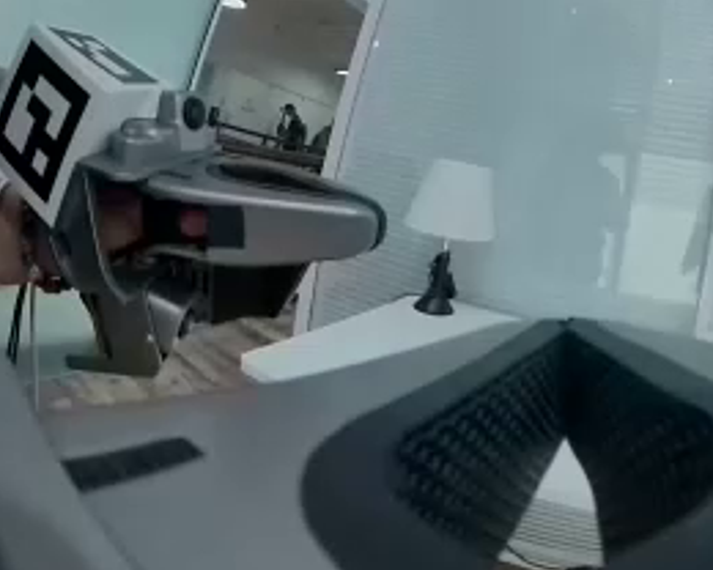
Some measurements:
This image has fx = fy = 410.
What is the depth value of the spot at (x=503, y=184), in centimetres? 102.2 centimetres.
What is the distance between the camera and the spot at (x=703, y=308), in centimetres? 76.8 centimetres.
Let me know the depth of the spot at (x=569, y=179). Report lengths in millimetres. 923 millimetres.
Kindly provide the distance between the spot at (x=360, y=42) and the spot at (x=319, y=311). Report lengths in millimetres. 852 millimetres.
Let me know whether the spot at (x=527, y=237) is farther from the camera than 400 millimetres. Yes.
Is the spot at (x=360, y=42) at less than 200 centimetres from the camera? Yes.
